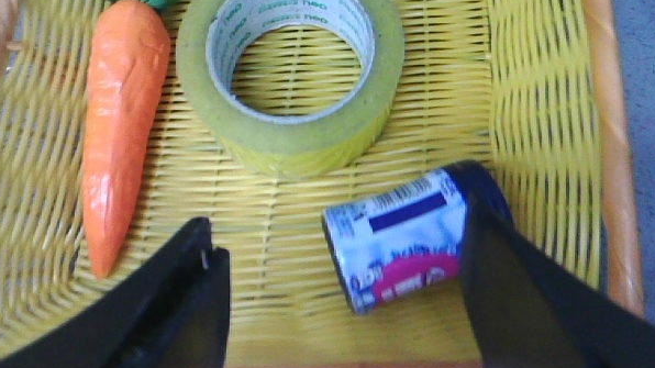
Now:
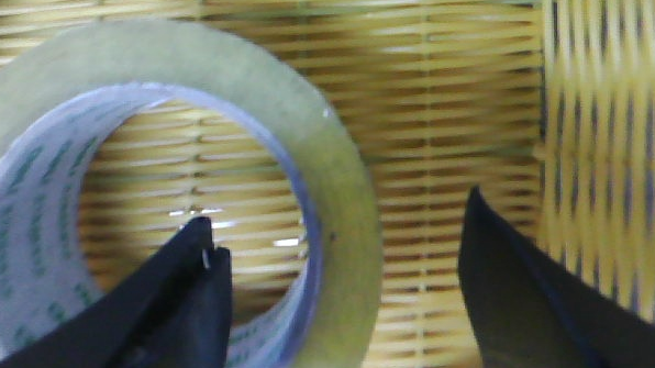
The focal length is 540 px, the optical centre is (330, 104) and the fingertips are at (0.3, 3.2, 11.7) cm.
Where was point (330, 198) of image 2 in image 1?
[379, 20]
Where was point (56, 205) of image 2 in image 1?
[227, 62]
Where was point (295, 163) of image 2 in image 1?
[362, 5]
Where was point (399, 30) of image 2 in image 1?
out of view
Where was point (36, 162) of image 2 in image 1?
[235, 15]
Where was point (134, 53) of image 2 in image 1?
out of view
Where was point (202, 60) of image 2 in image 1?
out of view
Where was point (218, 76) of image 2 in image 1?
out of view
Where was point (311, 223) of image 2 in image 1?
[370, 30]
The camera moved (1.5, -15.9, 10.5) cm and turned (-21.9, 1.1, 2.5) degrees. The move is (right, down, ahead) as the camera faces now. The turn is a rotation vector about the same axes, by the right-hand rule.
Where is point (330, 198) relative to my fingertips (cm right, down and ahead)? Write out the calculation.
Match in image 1: (379, 20)
Lens distortion: small
Without the rotation = (379, 20) rotated by (21.9, -1.1, -2.5) degrees = (366, -219)
Disparity in y = -219 - 198 = -417 px
Pixels from centre = -219 - 104 = -323 px
Depth = (focal length * move down - pixels from centre * move ahead) / disparity = (540 * (-15.9) - (-323) * 10.5) / (-417) = (-8586 - (-3391.5)) / (-417) = -5194.5 / (-417) = 12.5 cm
Right of the camera = (x - centre x) * depth / focal length = (330 - 330) * 12.5 / 540 = 0.0 cm
Down from the camera = (y - centre y) * depth / focal length = (198 - 104) * 12.5 / 540 = 2.2 cm
From the fingertips = (right, down, depth) - fingertips = (0.0, 2.2, 12.5) - (0.3, 3.2, 11.7) = (-0.3, -1.0, 0.8) cm
Between the fingers? maybe
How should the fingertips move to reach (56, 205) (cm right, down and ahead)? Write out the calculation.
Match in image 1: (227, 62)
Lens distortion: small
Without the rotation = (227, 62) rotated by (21.9, -1.1, -2.5) degrees = (197, -158)
Disparity in y = -158 - 205 = -363 px
Pixels from centre = -158 - 104 = -262 px
Depth = (focal length * move down - pixels from centre * move ahead) / disparity = (540 * (-15.9) - (-262) * 10.5) / (-363) = (-8586 - (-2751)) / (-363) = -5835 / (-363) = 16.1 cm
Right of the camera = (x - centre x) * depth / focal length = (56 - 330) * 16.1 / 540 = -8.2 cm
Down from the camera = (y - centre y) * depth / focal length = (205 - 104) * 16.1 / 540 = 3.0 cm
From the fingertips = (right, down, depth) - fingertips = (-8.2, 3.0, 16.1) - (0.3, 3.2, 11.7) = (-8.5, -0.2, 4.4) cm
Between the fingers? no
